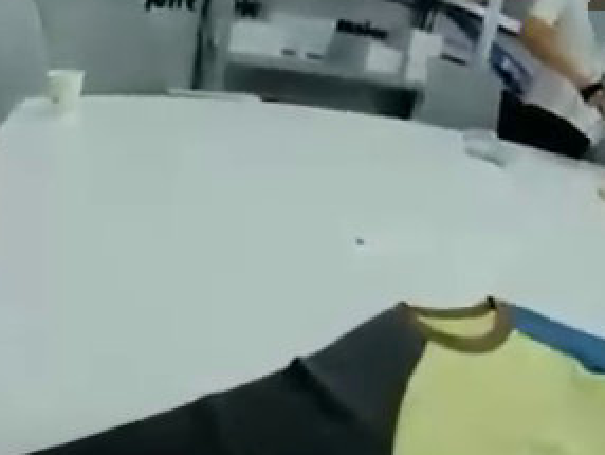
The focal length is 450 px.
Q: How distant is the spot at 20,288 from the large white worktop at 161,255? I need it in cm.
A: 14
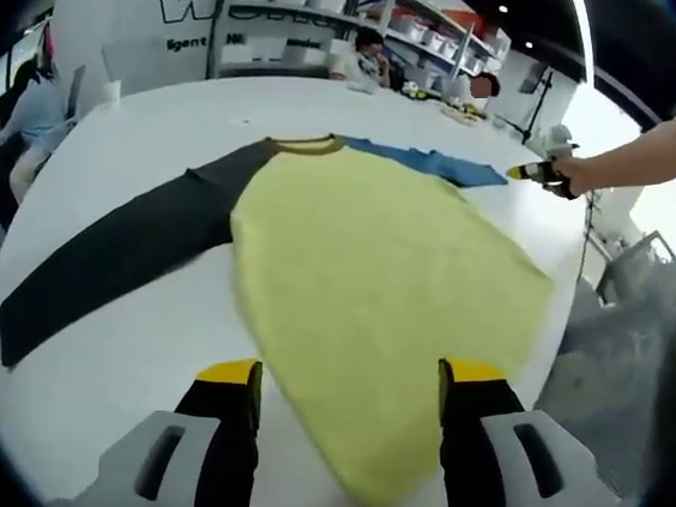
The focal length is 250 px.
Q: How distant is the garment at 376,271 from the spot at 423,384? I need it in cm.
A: 11
